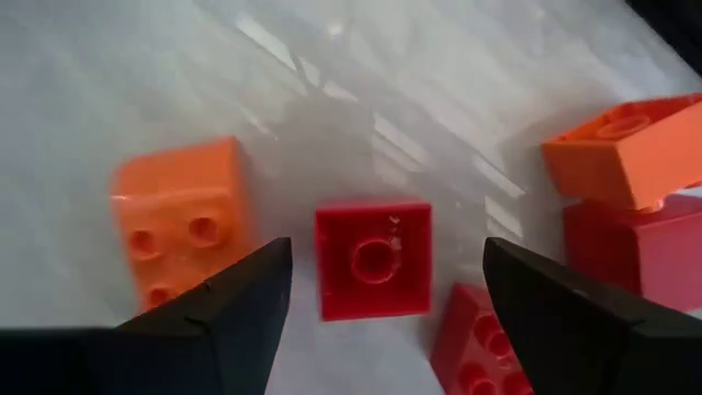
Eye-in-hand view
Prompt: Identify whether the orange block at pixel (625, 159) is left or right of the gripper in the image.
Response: Right.

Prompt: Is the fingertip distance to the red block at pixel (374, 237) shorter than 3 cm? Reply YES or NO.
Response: YES.

